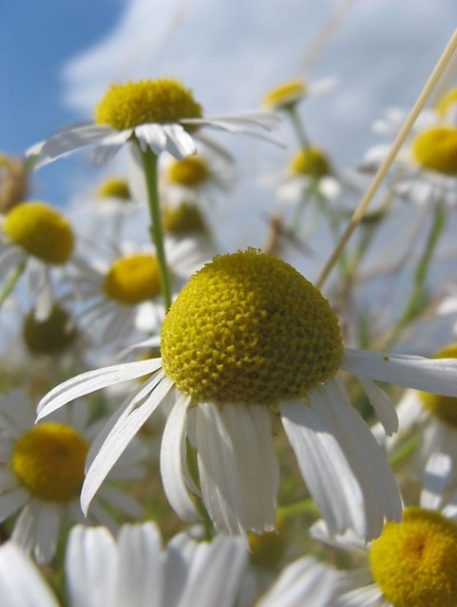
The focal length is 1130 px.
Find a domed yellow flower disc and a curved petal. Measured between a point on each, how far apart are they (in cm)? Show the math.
Domed yellow flower disc: pixel (249, 333), depth ≈ 7.4 cm
Curved petal: pixel (177, 462), depth ≈ 7.2 cm
Difference in the image plane ≈ 0.9 cm
Depth difference = 7.4 - 7.2 = 0.2 cm
Total distance = √(difference in the image plane² + depth difference²) = √(0.9² + 0.2²) = 0.9 cm
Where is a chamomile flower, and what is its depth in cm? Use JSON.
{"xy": [145, 123], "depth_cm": 10.0}
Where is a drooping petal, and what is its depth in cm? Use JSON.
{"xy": [93, 383], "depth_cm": 7.7}
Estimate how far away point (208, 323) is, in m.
0.074
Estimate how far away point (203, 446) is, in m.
0.073
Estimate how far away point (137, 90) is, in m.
0.103
